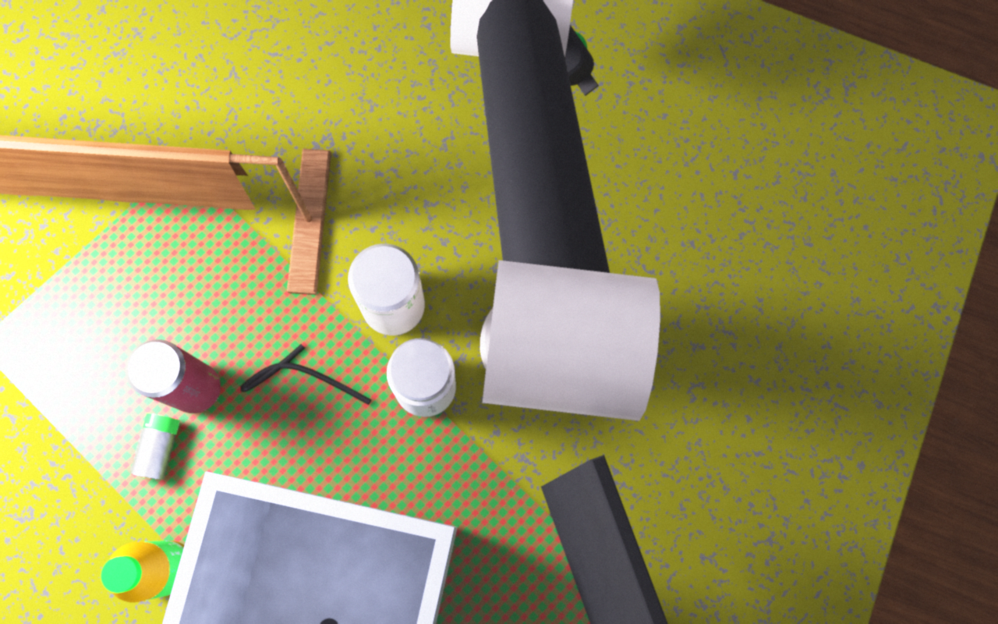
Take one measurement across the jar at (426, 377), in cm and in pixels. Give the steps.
Physical size ≈ 6.1 cm
Edges: (387, 377), (454, 377)
Apparent size = 454 − 387 = 67 px
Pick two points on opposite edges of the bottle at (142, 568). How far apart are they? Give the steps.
Physical size ≈ 5.0 cm
Edges: (141, 541), (145, 600)
Apparent size = √((145 − 141)² + (600 − 541)²) = 59 px
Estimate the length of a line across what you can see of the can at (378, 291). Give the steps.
Physical size ≈ 6.3 cm
Edges: (355, 300), (420, 278)
Apparent size = √((420 − 355)² + (300 − 278)²) = 69 px
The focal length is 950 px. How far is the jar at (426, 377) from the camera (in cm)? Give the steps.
Distance = focal length × physical size ÷ apparent size = 950 × 6.1 ÷ 67 = 86.5 cm
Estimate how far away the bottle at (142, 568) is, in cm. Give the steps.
Distance = focal length × physical size ÷ apparent size = 950 × 5.0 ÷ 59 = 80.5 cm
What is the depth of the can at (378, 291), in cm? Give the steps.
Distance = focal length × physical size ÷ apparent size = 950 × 6.3 ÷ 69 = 86.7 cm
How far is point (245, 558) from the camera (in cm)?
89.9
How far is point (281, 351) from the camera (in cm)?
99.5
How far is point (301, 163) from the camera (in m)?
1.030
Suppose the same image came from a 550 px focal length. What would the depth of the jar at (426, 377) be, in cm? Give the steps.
Distance = focal length × physical size ÷ apparent size = 550 × 6.1 ÷ 67 = 50.1 cm
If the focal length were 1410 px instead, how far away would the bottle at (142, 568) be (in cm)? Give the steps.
Distance = focal length × physical size ÷ apparent size = 1410 × 5.0 ÷ 59 = 119.5 cm
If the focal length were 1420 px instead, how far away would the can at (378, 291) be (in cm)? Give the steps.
Distance = focal length × physical size ÷ apparent size = 1420 × 6.3 ÷ 69 = 129.7 cm
